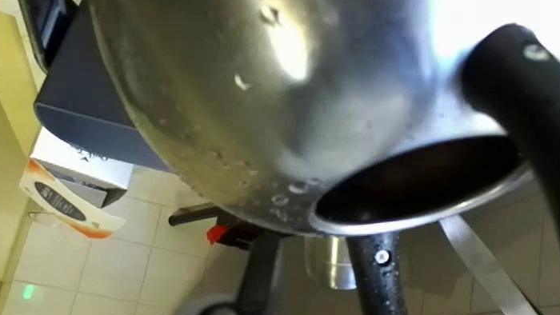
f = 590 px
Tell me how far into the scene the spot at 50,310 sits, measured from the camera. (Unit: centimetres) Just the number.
107.4
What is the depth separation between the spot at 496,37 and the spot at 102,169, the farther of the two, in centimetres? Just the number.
51.7
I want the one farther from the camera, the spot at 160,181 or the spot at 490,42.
spot at 160,181
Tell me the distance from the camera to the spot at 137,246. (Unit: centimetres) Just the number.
115.1
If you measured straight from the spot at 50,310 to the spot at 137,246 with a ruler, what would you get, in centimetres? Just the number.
18.8
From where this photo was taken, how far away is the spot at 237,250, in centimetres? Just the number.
119.1
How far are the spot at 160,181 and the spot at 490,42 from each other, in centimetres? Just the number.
113.0
